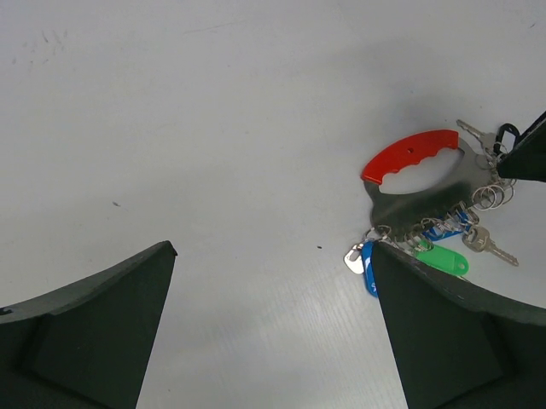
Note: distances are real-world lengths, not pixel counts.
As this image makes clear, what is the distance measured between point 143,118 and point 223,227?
133 millimetres

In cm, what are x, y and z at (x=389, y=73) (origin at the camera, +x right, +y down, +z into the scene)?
(12.5, -14.8, 36.1)

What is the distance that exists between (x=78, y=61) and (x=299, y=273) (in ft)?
0.98

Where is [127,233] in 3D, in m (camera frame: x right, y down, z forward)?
(-0.122, 0.019, 0.276)

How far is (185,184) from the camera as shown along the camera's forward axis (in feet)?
0.97

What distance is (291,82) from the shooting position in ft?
1.13

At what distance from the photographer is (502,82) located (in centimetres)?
37.2

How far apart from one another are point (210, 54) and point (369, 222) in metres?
0.24

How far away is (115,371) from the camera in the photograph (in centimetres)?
9.7

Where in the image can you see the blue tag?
(368,267)

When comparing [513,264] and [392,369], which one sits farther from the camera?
[513,264]

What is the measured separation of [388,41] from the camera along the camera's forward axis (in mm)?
378

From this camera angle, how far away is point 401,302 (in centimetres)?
11.6

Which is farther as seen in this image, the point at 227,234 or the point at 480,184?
the point at 480,184

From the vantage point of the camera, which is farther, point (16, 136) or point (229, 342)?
point (16, 136)

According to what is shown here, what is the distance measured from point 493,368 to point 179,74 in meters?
0.35

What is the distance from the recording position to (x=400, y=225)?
0.983ft

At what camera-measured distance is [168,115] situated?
1.043 ft
